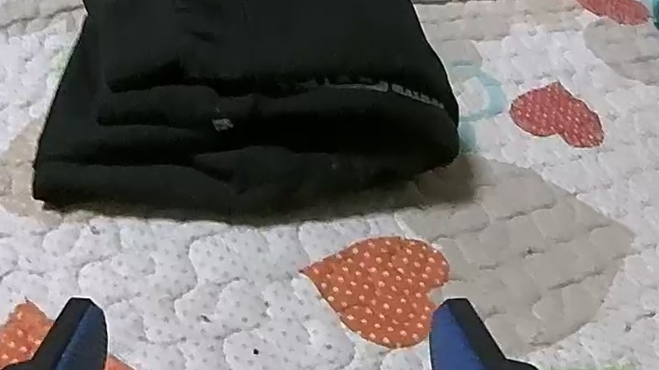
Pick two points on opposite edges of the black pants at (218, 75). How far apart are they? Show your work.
Actual size: about 18.3 cm
Edges: (46, 117), (421, 26)
Size in pixels = sqrt((421 - 46)^2 + (117 - 26)^2) = 386 px
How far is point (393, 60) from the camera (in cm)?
24.0
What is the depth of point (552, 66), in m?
0.354
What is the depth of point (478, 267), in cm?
24.4
